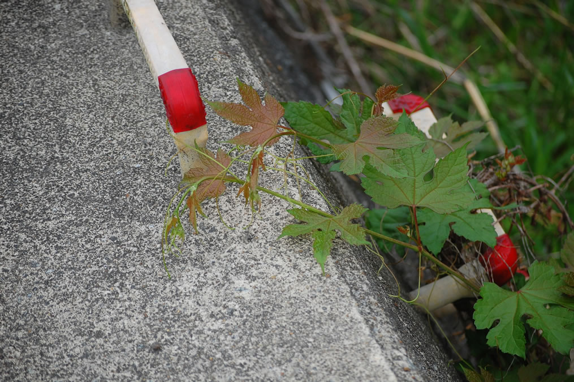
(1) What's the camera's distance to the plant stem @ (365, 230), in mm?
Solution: Roughly 762 millimetres from the viewpoint.
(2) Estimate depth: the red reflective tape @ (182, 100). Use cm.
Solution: I'd say 71.7 centimetres.
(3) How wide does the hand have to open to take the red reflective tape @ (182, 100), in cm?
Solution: Best guess: 3.9 centimetres.
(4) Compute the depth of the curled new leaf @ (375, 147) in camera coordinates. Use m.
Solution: Maybe 0.750 metres.
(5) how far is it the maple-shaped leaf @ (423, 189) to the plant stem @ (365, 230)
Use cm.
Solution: About 8.9 centimetres, straight-line.
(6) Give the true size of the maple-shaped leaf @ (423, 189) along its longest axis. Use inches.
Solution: I'd say 4.8 inches.
